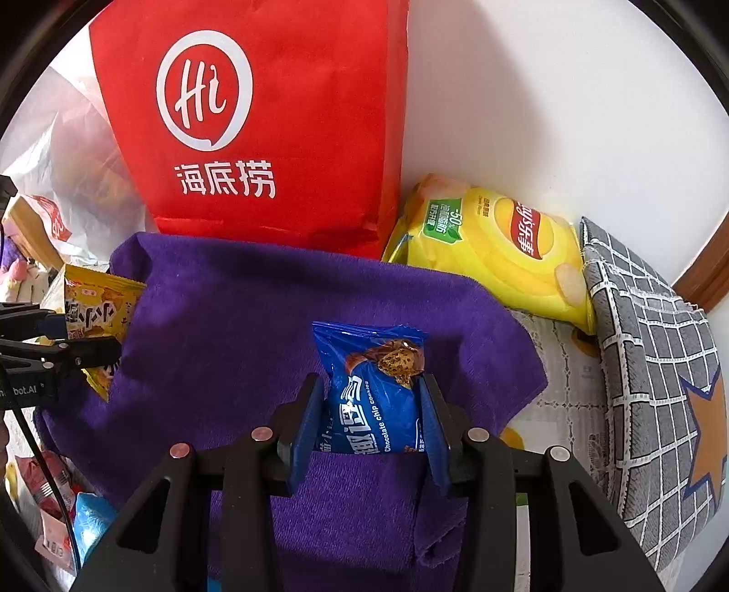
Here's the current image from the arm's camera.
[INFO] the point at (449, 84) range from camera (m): 0.16
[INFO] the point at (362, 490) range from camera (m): 0.13
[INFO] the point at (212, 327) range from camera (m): 0.18
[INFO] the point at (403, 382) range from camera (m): 0.11
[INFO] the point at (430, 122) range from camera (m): 0.19
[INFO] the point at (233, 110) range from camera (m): 0.11
